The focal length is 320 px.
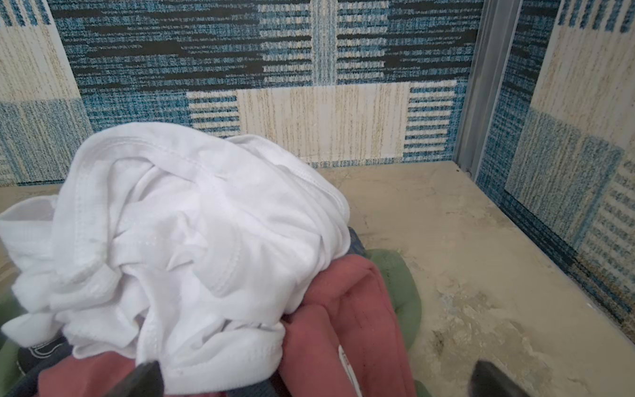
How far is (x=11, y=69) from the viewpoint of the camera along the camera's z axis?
1.363 feet

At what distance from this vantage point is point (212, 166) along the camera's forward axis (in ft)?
0.624

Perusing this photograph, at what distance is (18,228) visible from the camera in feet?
0.566

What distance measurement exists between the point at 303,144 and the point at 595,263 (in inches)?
14.91

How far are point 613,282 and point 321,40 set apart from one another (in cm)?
41.3

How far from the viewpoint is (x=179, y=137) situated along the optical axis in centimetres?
19.5

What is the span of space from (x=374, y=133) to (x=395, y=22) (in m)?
0.144

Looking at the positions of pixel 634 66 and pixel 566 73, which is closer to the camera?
pixel 634 66

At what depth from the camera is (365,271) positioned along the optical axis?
191 mm

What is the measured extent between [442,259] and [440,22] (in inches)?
12.14

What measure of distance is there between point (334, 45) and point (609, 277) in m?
0.396

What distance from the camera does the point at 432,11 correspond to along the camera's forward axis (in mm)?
430

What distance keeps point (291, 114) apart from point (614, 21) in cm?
36.2

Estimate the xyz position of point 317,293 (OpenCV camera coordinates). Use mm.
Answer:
(0, 50, 178)

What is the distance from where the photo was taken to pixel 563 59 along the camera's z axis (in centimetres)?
34.6

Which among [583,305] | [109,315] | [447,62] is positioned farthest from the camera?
[447,62]

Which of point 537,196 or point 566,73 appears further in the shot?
point 537,196

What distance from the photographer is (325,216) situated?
0.189m

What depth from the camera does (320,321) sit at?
16.3 cm

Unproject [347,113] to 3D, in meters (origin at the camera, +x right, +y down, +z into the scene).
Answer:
(0.045, -0.120, 0.485)

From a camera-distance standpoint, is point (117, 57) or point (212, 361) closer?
point (212, 361)

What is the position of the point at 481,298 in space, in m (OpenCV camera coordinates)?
(0.141, 0.081, 0.274)

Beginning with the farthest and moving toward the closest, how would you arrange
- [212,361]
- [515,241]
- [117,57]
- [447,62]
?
[447,62], [117,57], [515,241], [212,361]
